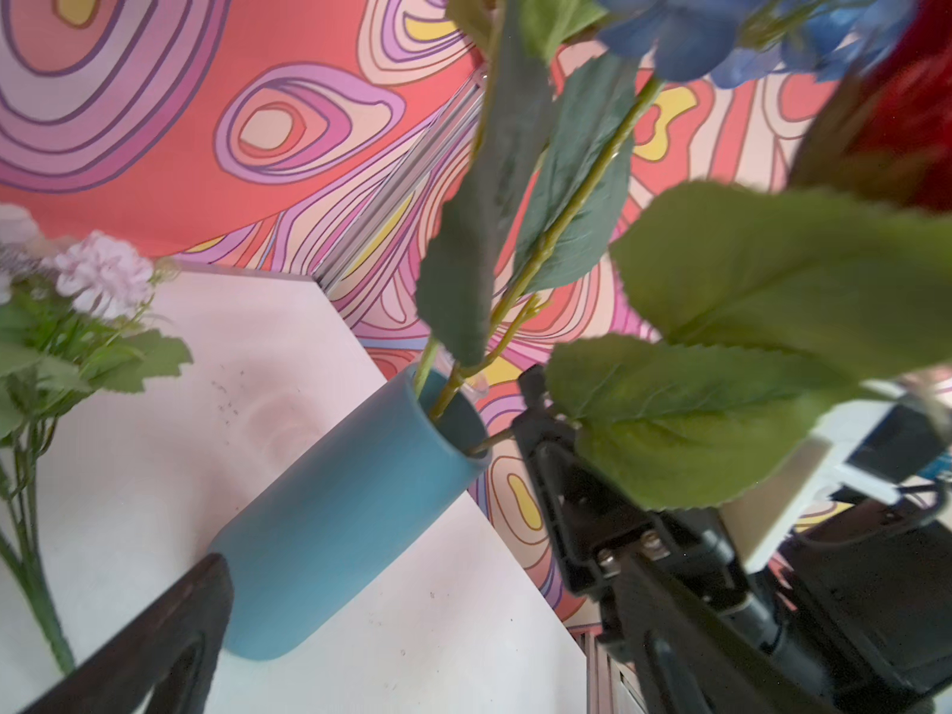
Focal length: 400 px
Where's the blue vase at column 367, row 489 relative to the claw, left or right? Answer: Left.
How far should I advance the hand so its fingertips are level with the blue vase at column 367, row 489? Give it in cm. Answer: 10.1cm.
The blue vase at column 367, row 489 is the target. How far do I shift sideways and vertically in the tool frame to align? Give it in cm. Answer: Left 2.9cm, down 7.3cm.
